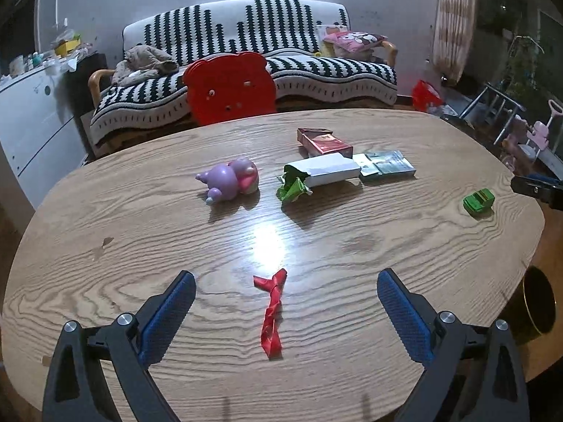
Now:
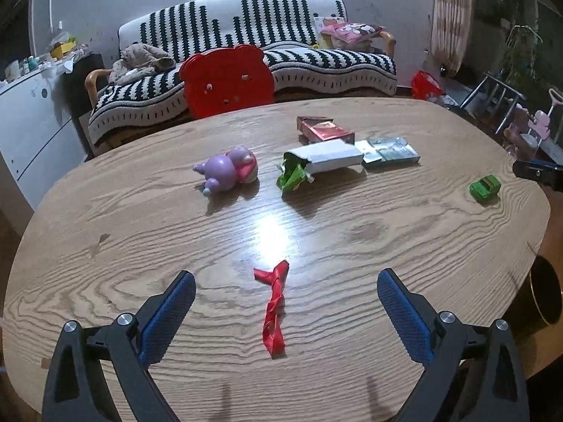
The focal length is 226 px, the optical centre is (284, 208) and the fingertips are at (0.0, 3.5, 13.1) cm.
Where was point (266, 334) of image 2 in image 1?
[264, 338]
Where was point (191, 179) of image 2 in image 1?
[193, 186]
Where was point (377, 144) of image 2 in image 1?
[374, 158]
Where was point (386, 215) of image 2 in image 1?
[382, 227]
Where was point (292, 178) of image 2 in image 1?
[292, 190]
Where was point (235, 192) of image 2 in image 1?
[236, 201]
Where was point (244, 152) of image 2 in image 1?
[246, 163]
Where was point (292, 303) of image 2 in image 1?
[289, 309]
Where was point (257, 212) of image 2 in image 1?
[257, 221]
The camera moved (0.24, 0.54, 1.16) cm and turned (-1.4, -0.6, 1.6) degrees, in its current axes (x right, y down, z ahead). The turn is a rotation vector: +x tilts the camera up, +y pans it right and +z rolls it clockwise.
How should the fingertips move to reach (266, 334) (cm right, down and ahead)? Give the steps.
Same point in image 1: (264, 338)
Lens distortion: too large to triangulate
Depth by eye ≈ 14.7 cm
Right of the camera ≈ -1.3 cm
Down from the camera ≈ 9.3 cm
From the fingertips = (right, down, depth) - fingertips = (-1.3, 9.3, 14.7) - (0.0, 3.5, 13.1) = (-1.3, 5.8, 1.6) cm
Between the fingers? no
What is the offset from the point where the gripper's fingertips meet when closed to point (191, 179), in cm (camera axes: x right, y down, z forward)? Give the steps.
Same point in image 1: (193, 186)
Lens distortion: small
With the camera's turn undone = (193, 186) rotated by (1.4, 0.6, -1.6) degrees = (195, 183)
Parallax in x = 195 - 191 = 4 px, too small to triangulate
Depth by eye ≈ 28.9 cm
Right of the camera ≈ -12.8 cm
Down from the camera ≈ -4.0 cm
From the fingertips = (right, down, depth) - fingertips = (-12.8, -4.0, 28.9) - (0.0, 3.5, 13.1) = (-12.8, -7.5, 15.8) cm
Between the fingers? no
